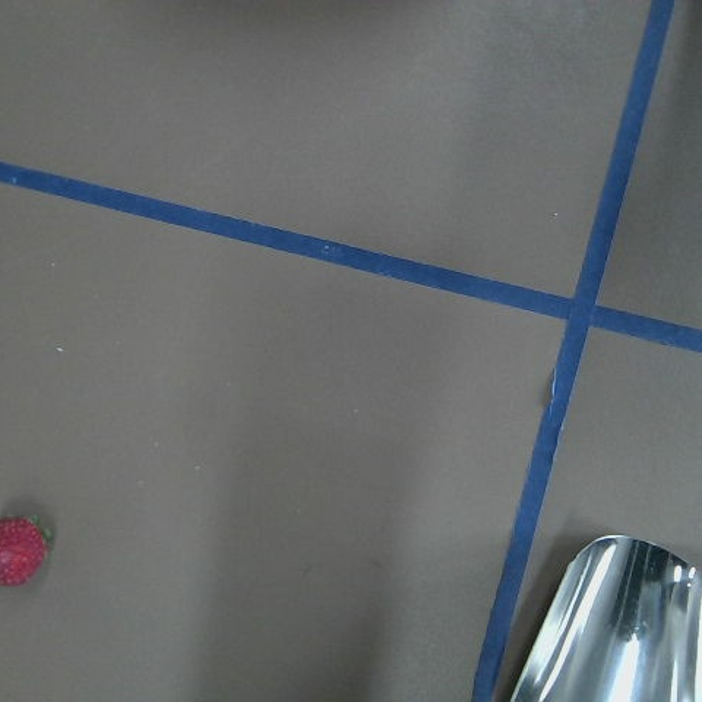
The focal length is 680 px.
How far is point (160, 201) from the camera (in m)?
0.331
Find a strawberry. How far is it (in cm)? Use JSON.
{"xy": [12, 550], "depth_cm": 31.1}
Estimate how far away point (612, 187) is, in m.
0.309
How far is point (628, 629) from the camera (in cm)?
29.0
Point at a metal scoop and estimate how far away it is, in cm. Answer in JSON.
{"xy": [626, 622], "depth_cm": 29.1}
